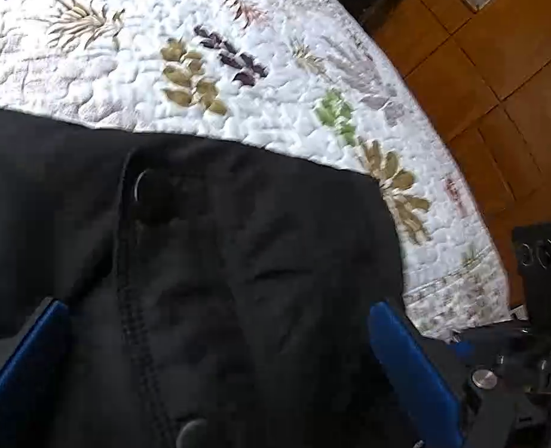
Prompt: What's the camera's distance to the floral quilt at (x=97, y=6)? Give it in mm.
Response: about 276 mm

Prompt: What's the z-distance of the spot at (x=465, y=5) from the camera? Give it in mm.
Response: about 1265 mm

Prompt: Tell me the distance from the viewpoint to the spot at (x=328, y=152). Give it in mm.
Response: about 357 mm

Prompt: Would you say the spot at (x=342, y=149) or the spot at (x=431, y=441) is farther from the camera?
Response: the spot at (x=342, y=149)

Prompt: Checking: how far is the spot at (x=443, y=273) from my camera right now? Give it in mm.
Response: about 394 mm

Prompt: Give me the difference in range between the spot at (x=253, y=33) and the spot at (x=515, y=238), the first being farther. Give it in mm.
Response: about 138 mm

